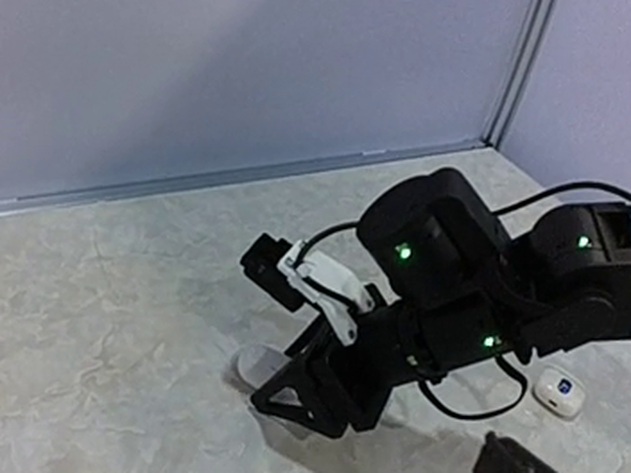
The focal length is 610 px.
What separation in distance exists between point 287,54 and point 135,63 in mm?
187

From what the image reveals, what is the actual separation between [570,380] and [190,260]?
1.287 ft

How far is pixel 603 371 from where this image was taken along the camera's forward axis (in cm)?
60.8

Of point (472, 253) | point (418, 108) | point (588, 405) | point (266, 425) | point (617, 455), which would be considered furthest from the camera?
point (418, 108)

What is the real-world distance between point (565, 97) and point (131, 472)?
0.845 meters

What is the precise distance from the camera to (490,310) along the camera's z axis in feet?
1.140

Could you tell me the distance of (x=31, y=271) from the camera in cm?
51.3

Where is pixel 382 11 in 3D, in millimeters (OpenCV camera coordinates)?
(90, -279, 729)

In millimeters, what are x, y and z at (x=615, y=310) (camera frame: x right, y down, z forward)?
(168, 44, 314)

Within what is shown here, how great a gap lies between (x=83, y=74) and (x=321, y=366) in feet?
1.230

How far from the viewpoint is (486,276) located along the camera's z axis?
338mm

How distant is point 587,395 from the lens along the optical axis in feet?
1.891

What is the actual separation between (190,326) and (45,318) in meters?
0.126

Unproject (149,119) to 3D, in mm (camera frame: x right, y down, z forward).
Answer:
(-179, -127, 635)

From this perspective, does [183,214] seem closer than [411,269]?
No

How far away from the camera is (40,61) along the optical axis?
51.9cm

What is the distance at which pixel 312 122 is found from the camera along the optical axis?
2.556 ft

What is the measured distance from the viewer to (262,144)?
2.463 feet

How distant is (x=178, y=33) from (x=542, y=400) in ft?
1.688

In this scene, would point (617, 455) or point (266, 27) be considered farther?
point (266, 27)

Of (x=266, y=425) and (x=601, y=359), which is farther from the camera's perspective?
(x=601, y=359)

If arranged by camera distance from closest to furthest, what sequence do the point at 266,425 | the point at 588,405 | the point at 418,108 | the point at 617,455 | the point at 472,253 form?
1. the point at 472,253
2. the point at 266,425
3. the point at 617,455
4. the point at 588,405
5. the point at 418,108

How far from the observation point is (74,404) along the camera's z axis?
0.424 m
